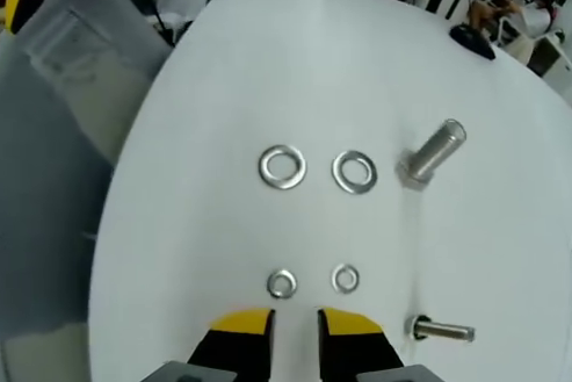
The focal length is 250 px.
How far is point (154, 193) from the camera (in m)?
0.168
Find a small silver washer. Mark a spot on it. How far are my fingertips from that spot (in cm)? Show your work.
Where the fingertips would meet: pixel (295, 313), depth ≈ 12.5 cm
Small silver washer: pixel (347, 156), depth ≈ 18.5 cm
Ahead = object depth - fingertip depth = 18.5 - 12.5 = 6.0 cm
Right of the fingertips ≈ 4.2 cm
Down from the fingertips ≈ -9.7 cm
Total distance = √(ahead² + right² + down²) = √(6.0² + 4.2² + (-9.7)²) = 12.2 cm
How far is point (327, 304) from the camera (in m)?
0.148
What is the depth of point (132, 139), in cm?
18.4
